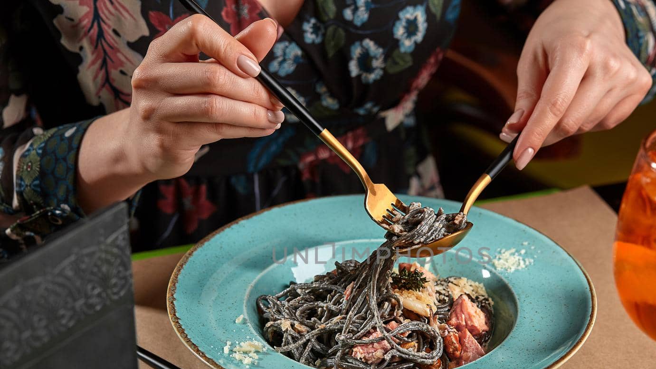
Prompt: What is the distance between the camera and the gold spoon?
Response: Approx. 748 mm.

